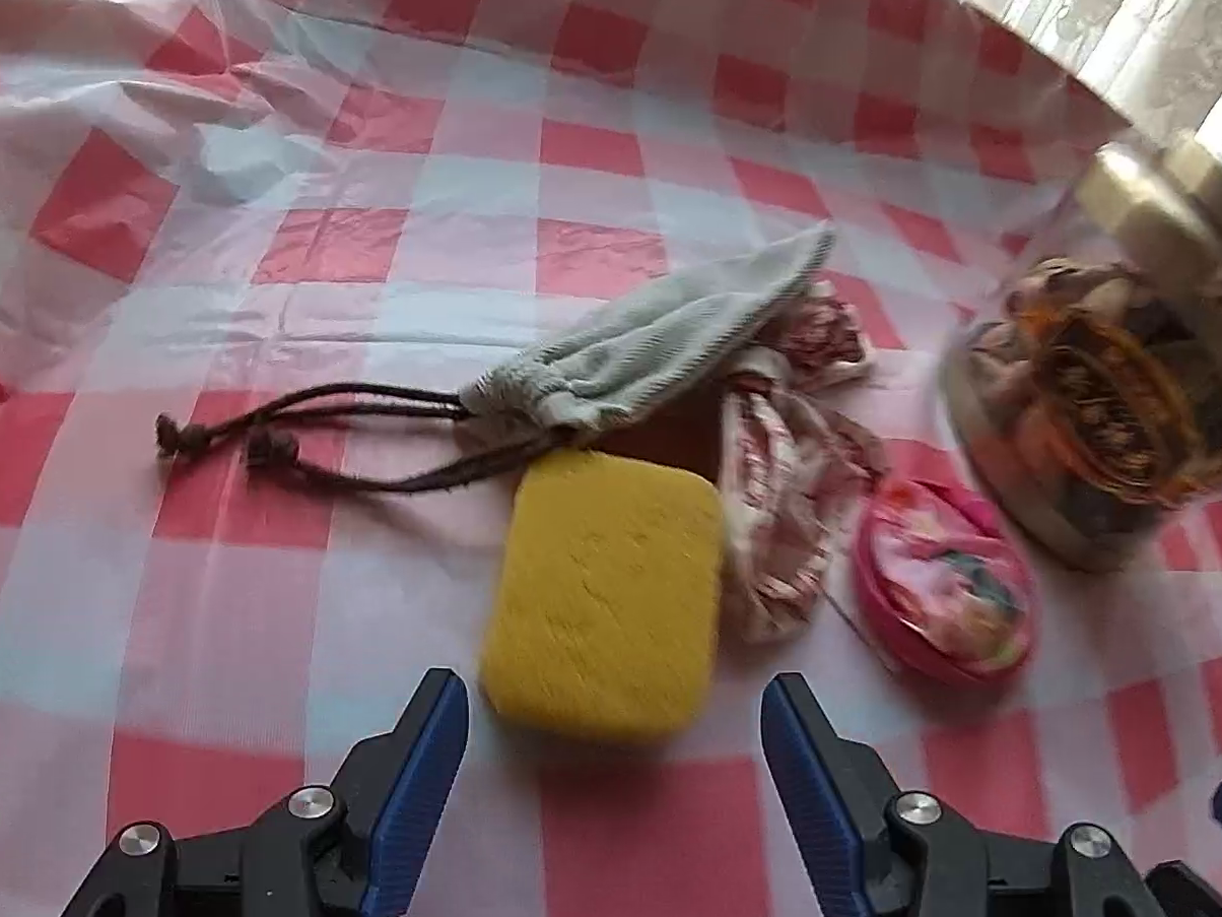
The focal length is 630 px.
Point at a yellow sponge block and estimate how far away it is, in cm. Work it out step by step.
Pixel: (602, 633)
Opposite edges: (501, 577), (715, 620)
Size in pixels = sqrt((715 - 501)^2 + (620 - 577)^2) = 218 px
True size ≈ 4.8 cm
Distance = focal length * true size / size in pixels = 630 * 4.8 / 218 = 13.9 cm
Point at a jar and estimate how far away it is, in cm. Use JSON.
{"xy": [1132, 371], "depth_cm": 15.1}
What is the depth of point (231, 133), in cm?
21.5
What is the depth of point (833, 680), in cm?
16.8
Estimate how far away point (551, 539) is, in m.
0.139
